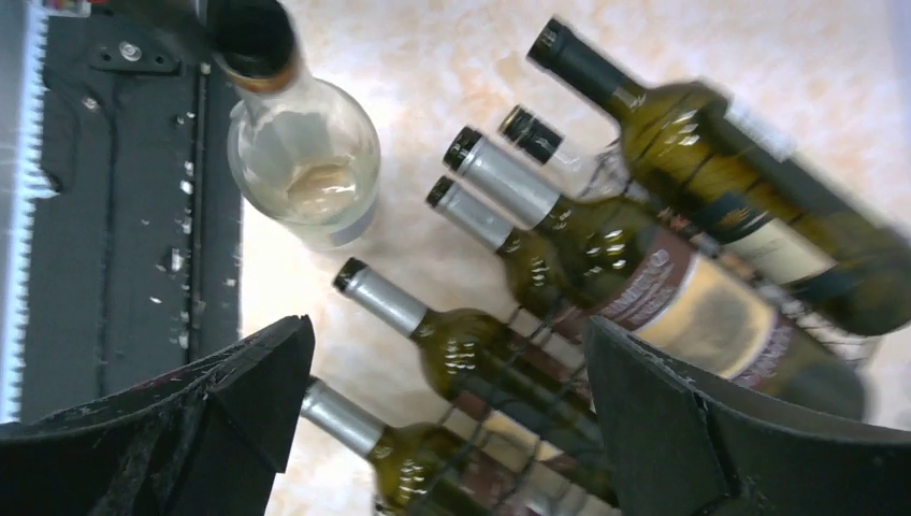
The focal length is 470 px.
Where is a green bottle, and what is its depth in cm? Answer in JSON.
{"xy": [491, 373], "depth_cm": 33.3}
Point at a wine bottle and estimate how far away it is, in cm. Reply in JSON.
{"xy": [722, 171], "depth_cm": 27.3}
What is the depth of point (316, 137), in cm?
24.2
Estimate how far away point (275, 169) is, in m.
0.244
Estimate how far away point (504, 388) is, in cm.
33.1
